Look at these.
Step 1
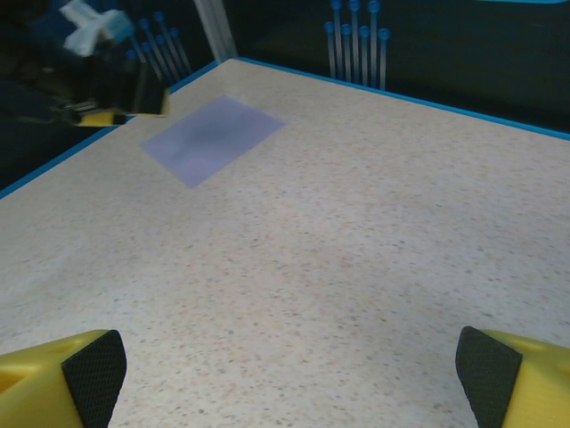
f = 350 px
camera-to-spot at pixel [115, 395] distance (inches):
4
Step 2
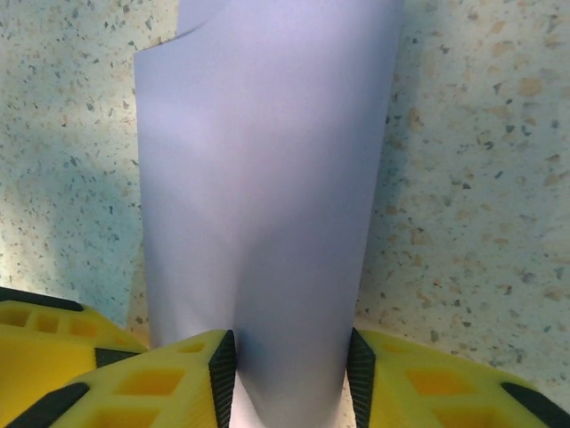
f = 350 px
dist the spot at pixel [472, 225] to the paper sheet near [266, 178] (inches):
2
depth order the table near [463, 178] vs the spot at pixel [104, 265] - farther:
spot at pixel [104, 265]
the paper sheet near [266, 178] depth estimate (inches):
4
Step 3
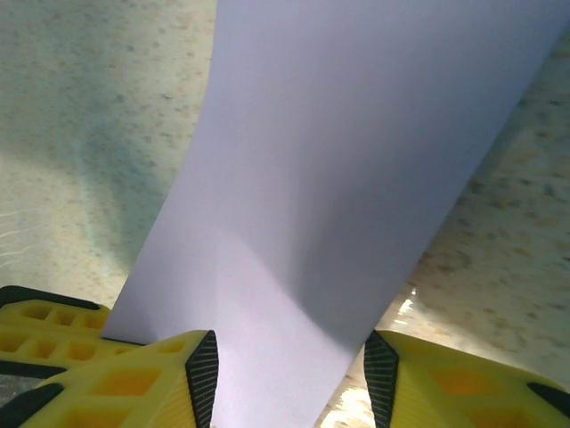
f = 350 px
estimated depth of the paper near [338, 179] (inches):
4
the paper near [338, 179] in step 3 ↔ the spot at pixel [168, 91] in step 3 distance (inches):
4
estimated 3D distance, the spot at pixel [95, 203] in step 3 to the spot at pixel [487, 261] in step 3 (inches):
9
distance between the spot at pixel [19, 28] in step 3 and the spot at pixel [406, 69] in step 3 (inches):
11
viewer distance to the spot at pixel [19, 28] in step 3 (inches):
9
